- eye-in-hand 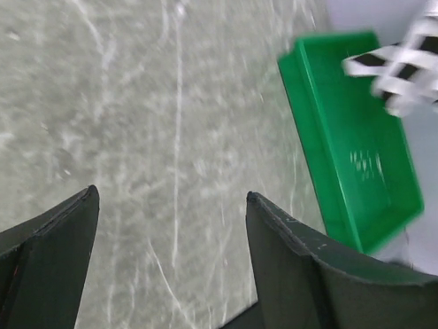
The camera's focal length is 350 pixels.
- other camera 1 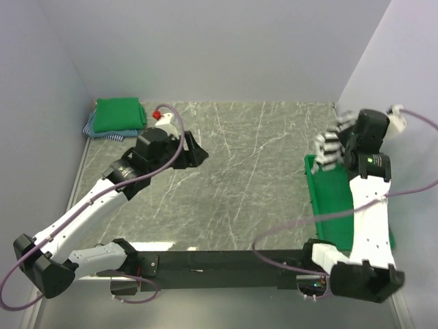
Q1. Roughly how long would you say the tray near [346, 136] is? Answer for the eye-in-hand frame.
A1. ~37 centimeters

